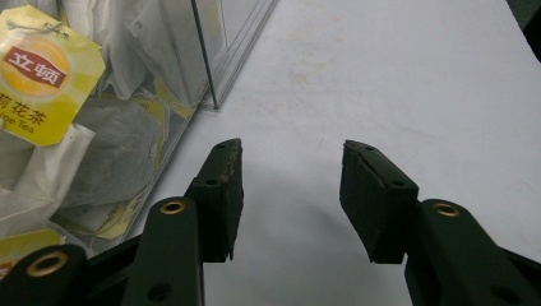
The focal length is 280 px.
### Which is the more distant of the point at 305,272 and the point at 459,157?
The point at 459,157 is further away.

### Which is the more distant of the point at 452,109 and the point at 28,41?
The point at 452,109 is further away.

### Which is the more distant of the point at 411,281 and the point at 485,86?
The point at 485,86 is further away.

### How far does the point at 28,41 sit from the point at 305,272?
Just about 11.4 cm.

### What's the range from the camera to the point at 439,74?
It's 17.1 cm away.

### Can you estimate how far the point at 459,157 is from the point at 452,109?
It comes to 3.3 cm.

